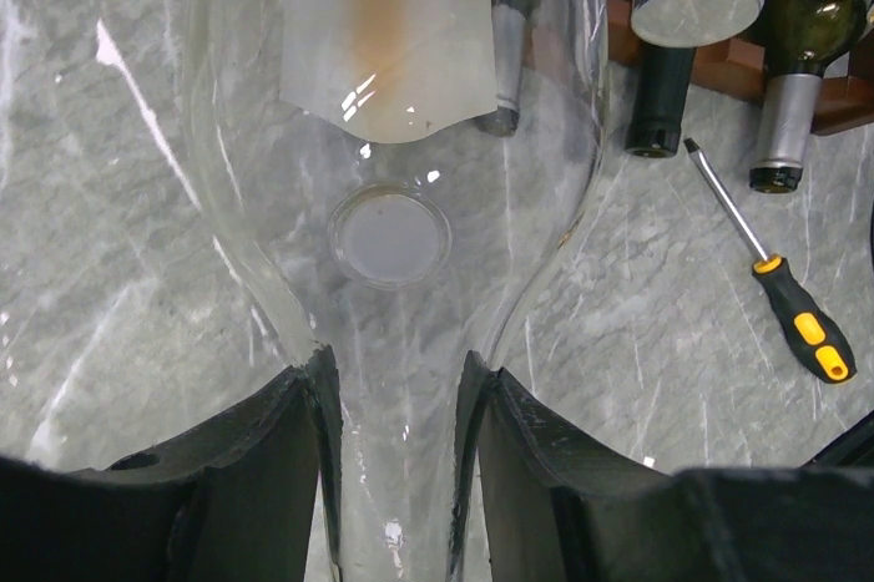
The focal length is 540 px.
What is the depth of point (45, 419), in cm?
25.3
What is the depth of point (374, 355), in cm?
12.3
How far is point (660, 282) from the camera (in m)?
0.351
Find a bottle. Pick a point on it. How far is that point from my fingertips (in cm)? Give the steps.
Where the fingertips would meet: at (405, 366), depth ~ 14.9 cm
Bottle: at (655, 130), depth ~ 30.6 cm
Ahead = object depth - fingertip depth = 30.6 - 14.9 = 15.7 cm
Right of the fingertips ~ 13.6 cm
Down from the fingertips ~ -11.6 cm
Straight-line distance = sqrt(ahead**2 + right**2 + down**2) = sqrt(15.7**2 + 13.6**2 + (-11.6)**2) = 23.8 cm
